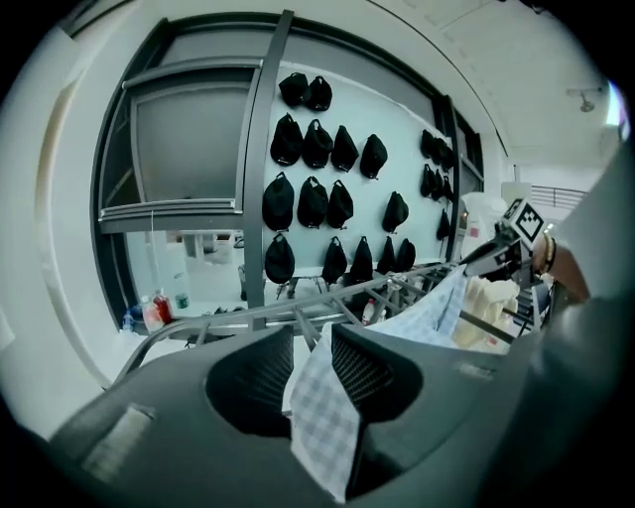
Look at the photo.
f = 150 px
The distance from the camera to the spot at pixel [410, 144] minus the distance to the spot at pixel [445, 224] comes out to -22.6 centimeters.
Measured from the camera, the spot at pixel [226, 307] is 87.2 centimeters away.
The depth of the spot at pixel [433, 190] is 95.7 centimeters.
